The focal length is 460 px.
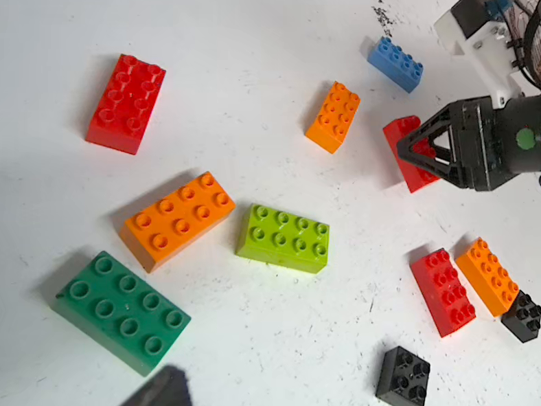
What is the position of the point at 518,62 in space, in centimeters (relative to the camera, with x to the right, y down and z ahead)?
(19.0, -10.0, 31.7)

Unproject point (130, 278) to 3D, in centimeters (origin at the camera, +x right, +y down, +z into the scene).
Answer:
(-7.4, 3.7, 31.2)

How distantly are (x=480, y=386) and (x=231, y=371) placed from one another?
0.216 meters

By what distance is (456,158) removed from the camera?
0.342 meters

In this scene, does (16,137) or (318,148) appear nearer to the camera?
(16,137)

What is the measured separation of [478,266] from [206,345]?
249 millimetres

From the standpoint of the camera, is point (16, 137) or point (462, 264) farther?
point (462, 264)

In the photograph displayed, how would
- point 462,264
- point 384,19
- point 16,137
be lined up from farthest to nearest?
1. point 384,19
2. point 462,264
3. point 16,137

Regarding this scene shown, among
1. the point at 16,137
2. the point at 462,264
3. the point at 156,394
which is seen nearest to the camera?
the point at 156,394

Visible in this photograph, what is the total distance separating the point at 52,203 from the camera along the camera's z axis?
337mm

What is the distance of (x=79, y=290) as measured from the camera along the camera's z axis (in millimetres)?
305

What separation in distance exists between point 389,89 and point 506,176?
211 mm

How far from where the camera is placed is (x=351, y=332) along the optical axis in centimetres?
37.1

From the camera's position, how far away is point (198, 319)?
33.8 cm

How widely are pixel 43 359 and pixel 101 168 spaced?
11.0 cm

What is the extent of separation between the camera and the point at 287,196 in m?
0.400

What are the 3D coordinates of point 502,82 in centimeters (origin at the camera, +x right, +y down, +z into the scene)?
(18.3, -8.9, 33.2)

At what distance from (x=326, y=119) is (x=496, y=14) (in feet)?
0.572

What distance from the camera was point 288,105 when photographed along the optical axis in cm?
44.1

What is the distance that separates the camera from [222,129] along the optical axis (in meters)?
0.404

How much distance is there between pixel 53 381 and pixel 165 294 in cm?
6.5

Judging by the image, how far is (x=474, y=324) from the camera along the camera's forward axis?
419 mm

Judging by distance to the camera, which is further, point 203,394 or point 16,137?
point 16,137
